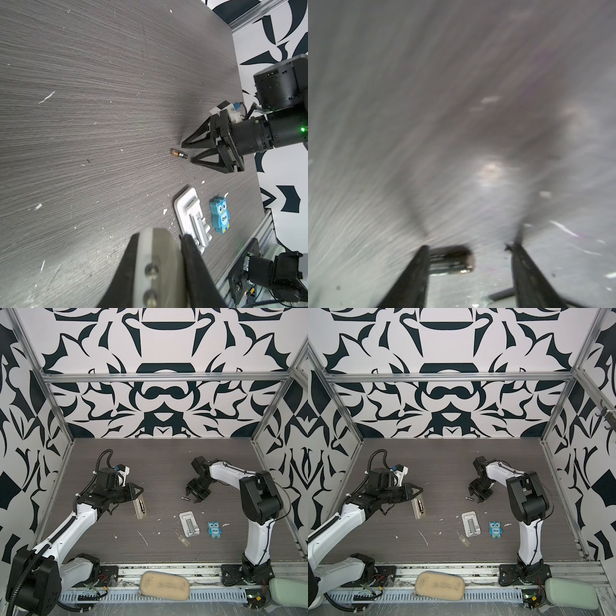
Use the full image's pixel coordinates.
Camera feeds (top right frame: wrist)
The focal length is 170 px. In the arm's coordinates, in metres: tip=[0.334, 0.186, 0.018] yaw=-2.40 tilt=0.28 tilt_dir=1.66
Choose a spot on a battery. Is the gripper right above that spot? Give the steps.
Battery: at (450, 259)
Where the gripper would land: (471, 243)
Error right in the picture ≈ -0.013 m
Error up in the picture ≈ -0.018 m
Picture right, in the arm's axes = (cos(yaw), sin(yaw)) = (cos(-2.40), sin(-2.40)) = (-0.737, -0.675)
Picture up, in the arm's axes = (-sin(yaw), cos(yaw)) = (0.675, -0.737)
Move = error right × picture right + error up × picture up = -0.013 × (-0.737, -0.675) + (-0.018) × (0.675, -0.737) = (-0.003, 0.022) m
New position = tip + move = (0.334, 0.186) + (-0.003, 0.022) = (0.331, 0.208) m
Distance to move = √((-0.003)² + 0.022²) = 0.022 m
Lined up (within 0.02 m)? 0.022 ≥ 0.02, so no
